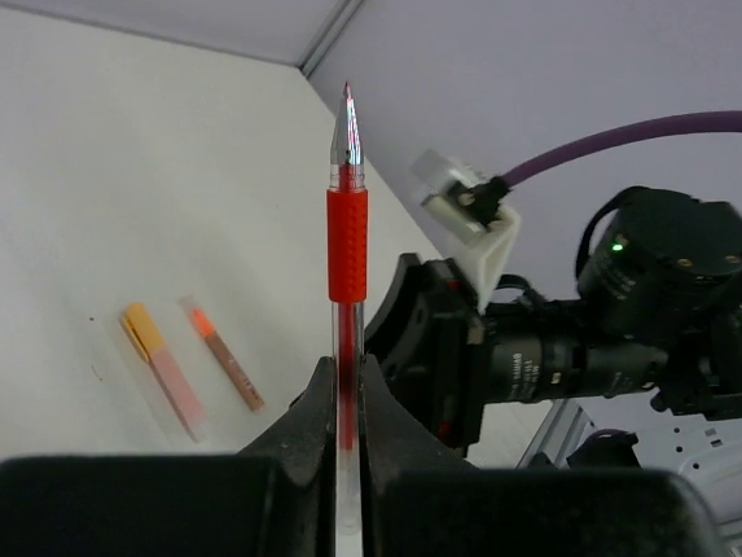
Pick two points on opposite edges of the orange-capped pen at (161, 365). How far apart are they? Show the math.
Physical size ≈ 10.5 cm
Endpoints: (128, 307), (198, 427)
Size in pixels = √((198 - 128)² + (427 - 307)²) = 139 px
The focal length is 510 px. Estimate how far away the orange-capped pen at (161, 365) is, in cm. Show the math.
Depth = focal length × physical size / size in pixels = 510 × 10.5 / 139 = 38.5 cm
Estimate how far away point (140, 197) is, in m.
0.478
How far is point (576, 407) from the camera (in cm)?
82.4
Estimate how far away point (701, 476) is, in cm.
45.6
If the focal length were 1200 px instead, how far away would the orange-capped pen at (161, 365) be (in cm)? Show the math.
Depth = focal length × physical size / size in pixels = 1200 × 10.5 / 139 = 90.6 cm
